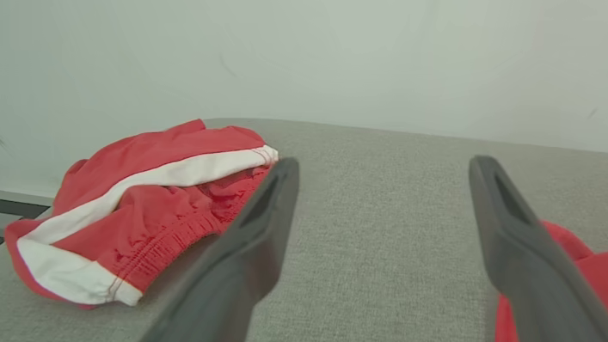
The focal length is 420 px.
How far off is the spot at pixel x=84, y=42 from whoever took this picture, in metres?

Roughly 0.733 m.

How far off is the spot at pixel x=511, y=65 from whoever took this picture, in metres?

Roughly 0.573 m.

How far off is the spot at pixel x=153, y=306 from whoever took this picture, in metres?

Roughly 0.272 m.

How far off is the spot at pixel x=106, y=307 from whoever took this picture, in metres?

Roughly 0.277 m.

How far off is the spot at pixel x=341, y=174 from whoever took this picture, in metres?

Roughly 0.388 m.

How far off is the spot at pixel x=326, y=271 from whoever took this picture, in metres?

Roughly 0.281 m.

